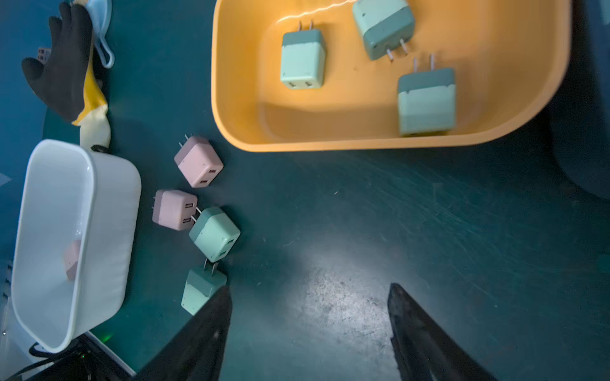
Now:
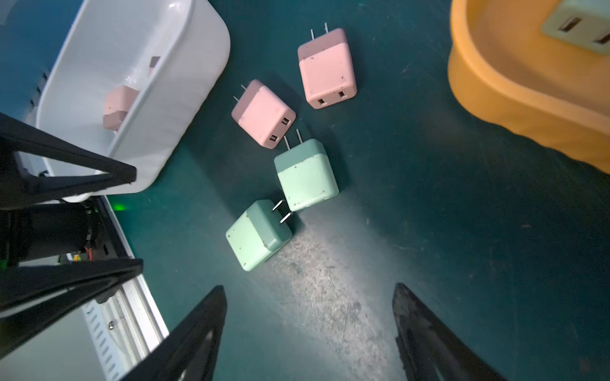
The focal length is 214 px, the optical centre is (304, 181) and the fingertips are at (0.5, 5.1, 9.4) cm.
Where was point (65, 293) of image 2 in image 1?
out of view
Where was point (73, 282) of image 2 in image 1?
out of view
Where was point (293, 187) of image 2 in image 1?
[206, 246]
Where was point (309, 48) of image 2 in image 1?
[180, 155]
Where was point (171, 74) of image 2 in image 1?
[99, 217]
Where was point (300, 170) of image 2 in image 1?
[205, 233]
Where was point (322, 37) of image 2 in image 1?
[185, 145]
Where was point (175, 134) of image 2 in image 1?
[124, 254]
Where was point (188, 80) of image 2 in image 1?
[115, 214]
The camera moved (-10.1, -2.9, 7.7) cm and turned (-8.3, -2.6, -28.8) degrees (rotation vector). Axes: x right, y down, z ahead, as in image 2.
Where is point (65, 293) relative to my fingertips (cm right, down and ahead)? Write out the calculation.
In image 1: out of view, so can't triangulate
Depth ≈ 10.5 cm
Right of the camera ≈ -11.7 cm
Down from the camera ≈ 5.2 cm
Offset = (right, down, depth) - fingertips = (-11.7, 5.2, 10.5) - (0.5, 5.1, 9.4) = (-12.2, 0.1, 1.1) cm
Would closing now pinch that exact spot? no
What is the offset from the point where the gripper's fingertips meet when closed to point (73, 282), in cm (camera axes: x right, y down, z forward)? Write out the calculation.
In image 1: out of view, so can't triangulate
Depth ≈ 10.7 cm
Right of the camera ≈ -11.6 cm
Down from the camera ≈ 4.7 cm
Offset = (right, down, depth) - fingertips = (-11.6, 4.7, 10.7) - (0.5, 5.1, 9.4) = (-12.1, -0.4, 1.3) cm
Would closing now pinch that exact spot? no
